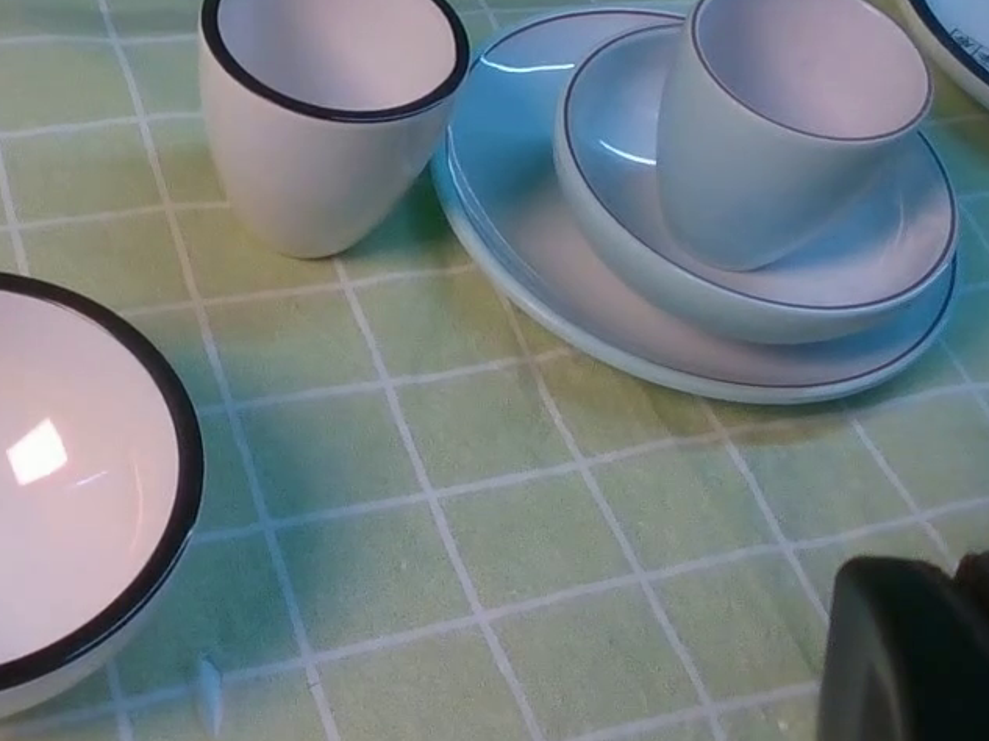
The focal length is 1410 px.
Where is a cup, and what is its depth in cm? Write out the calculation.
Location: (333, 46)
Endpoints: (202, 102), (449, 102)
Span in the image = 449 − 202 = 247 px
True span ≈ 7.1 cm
Distance from the camera = focal length × true span / span in the image = 1410 × 7.1 / 247 = 40.5 cm
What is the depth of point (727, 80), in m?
0.429
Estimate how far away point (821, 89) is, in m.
0.439
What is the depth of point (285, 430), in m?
0.406
